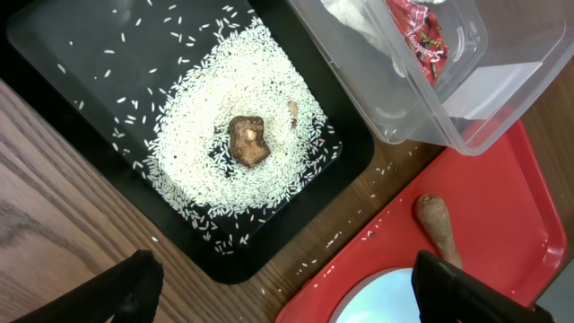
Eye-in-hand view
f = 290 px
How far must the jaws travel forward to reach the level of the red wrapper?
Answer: Roughly 9.4 inches.
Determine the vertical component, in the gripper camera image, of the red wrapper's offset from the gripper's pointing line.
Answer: Up by 3.0 inches.
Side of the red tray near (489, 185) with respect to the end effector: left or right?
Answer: Right.
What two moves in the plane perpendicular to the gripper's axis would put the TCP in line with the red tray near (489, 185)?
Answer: Right by 10.7 inches, down by 4.9 inches.
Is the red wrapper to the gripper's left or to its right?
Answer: Right.
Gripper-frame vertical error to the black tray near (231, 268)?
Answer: Down by 5.0 inches.
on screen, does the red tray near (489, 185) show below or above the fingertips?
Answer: Above.
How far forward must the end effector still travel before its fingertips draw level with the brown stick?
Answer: Roughly 7.6 inches.
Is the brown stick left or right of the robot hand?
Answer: Right.
